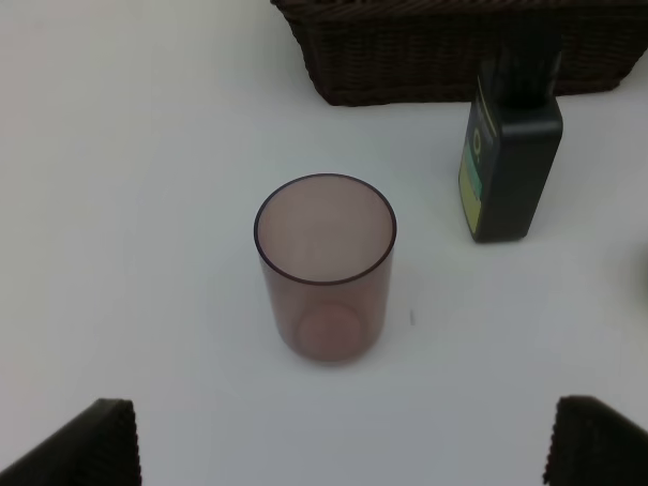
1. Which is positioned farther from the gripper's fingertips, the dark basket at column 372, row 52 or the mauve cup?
The dark basket.
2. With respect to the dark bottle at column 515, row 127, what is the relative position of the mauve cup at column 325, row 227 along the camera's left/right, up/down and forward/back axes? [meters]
Left 0.104 metres, down 0.054 metres and forward 0.006 metres.
